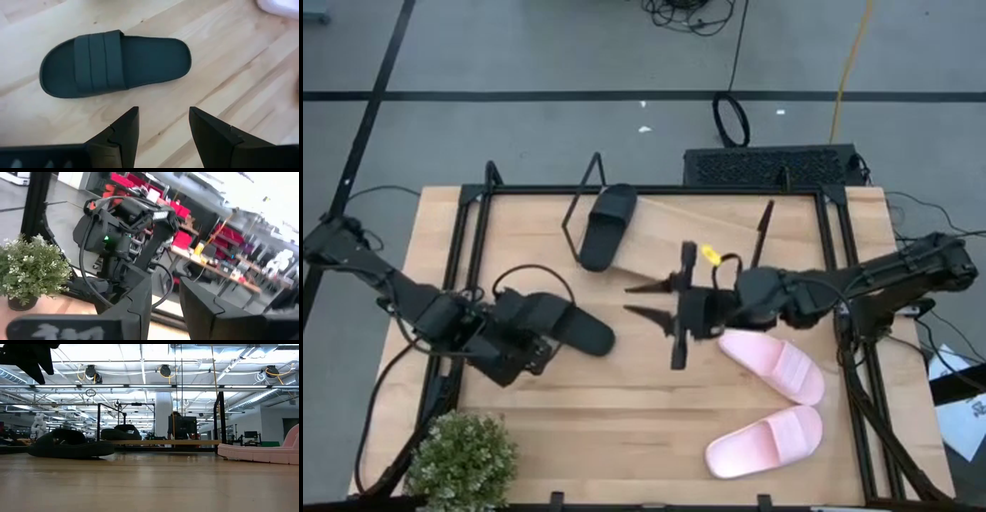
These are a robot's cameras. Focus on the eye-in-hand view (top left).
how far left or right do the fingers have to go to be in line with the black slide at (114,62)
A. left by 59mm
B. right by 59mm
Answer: A.
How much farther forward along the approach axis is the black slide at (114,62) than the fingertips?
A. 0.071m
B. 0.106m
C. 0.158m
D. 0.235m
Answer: B.
